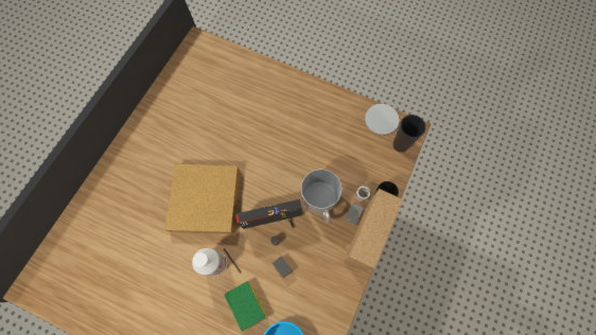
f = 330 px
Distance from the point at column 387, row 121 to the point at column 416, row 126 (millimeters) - 108 mm
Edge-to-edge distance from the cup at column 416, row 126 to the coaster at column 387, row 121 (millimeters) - 21 mm
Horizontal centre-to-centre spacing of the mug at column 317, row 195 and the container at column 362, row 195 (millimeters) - 113 mm
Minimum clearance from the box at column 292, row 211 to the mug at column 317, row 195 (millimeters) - 9 mm
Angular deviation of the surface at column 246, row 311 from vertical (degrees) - 90°
